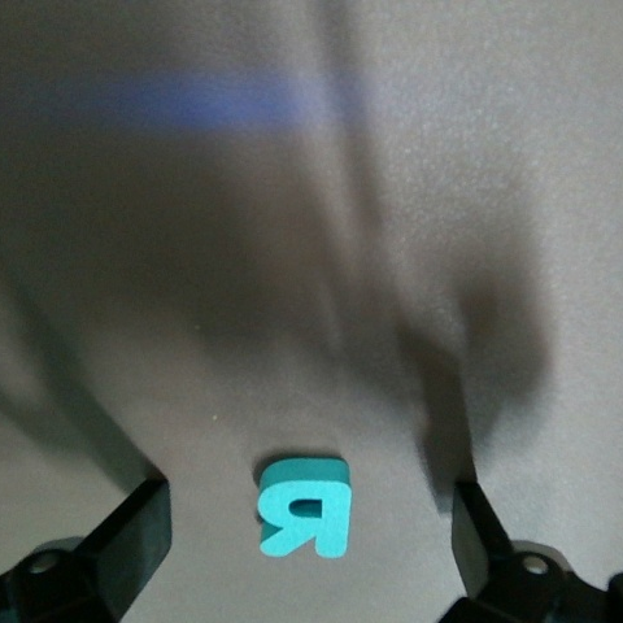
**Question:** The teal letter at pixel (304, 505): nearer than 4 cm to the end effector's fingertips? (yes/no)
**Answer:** yes

